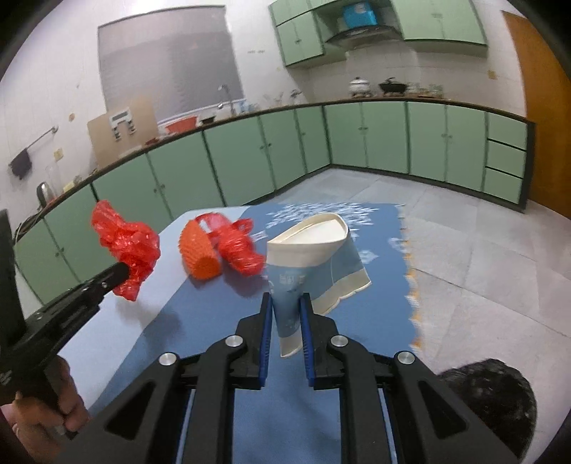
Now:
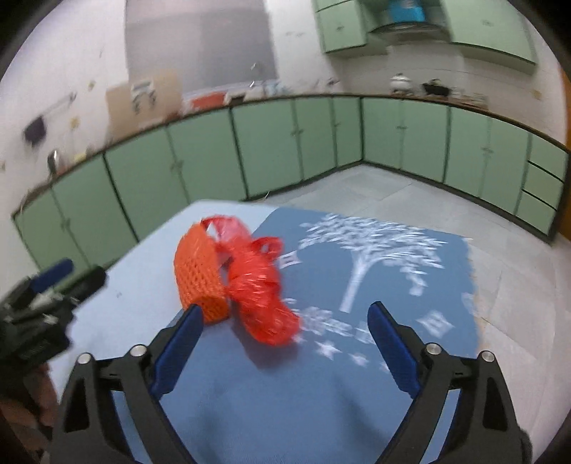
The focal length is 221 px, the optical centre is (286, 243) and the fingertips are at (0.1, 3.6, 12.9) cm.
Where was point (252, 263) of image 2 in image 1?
[234, 233]
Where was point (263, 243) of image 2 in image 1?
[240, 224]
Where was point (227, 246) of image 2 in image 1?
[215, 231]
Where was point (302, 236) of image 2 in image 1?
[268, 220]
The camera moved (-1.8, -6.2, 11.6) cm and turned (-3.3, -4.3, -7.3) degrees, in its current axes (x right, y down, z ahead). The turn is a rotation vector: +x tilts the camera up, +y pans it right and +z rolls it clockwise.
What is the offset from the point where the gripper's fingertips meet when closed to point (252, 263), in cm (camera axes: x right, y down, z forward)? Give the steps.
Match in image 1: (234, 233)
Lens distortion: small
Without the rotation = (234, 233) rotated by (3.3, 4.3, 7.3) degrees = (253, 215)
Parallax in y = 215 - 263 = -48 px
Pixels from centre = 215 - 243 = -28 px
Depth = (focal length × move down - pixels from centre × move ahead) / parallax = (221 × (-6.2) - (-28) × 11.6) / (-48) = (-1370.2 - (-324.8)) / (-48) = -1045.4 / (-48) = 21.8 cm
Right of the camera = (x - centre x) × depth / focal length = (252 - 286) × 21.8 / 221 = -3.4 cm
Down from the camera = (y - centre y) × depth / focal length = (263 - 243) × 21.8 / 221 = 2.0 cm
From the fingertips = (right, down, depth) - fingertips = (-3.4, 2.0, 21.8) - (0.1, 3.6, 12.9) = (-3.5, -1.6, 8.9) cm
Is that point where the fingertips would close? no
